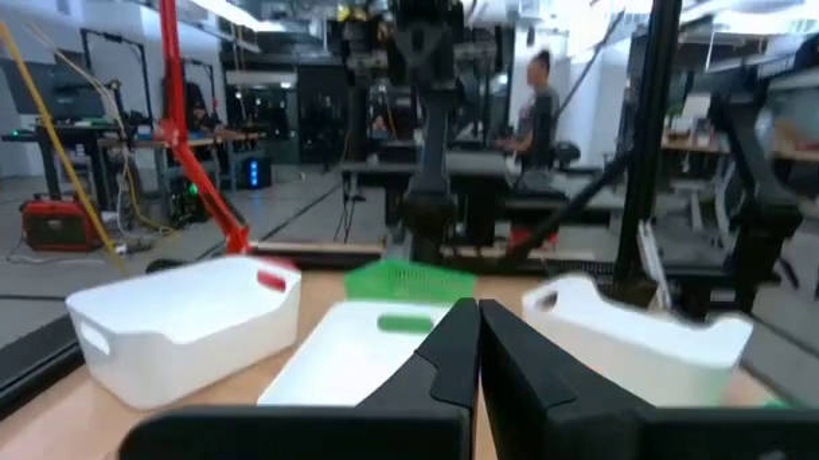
Prompt: In image space from the wrist cam, does the gripper go up or down toward the white basket @ [202, 335]?
A: down
B: up
Response: A

Prompt: how much further does the gripper need to advance to be level with the white basket @ [202, 335]
A: 54.9 inches
B: 17.5 inches
C: 30.9 inches
D: 9.8 inches
Response: D

Prompt: To grab the white basket @ [202, 335], do I steer left or right?
A: right
B: left
Response: B

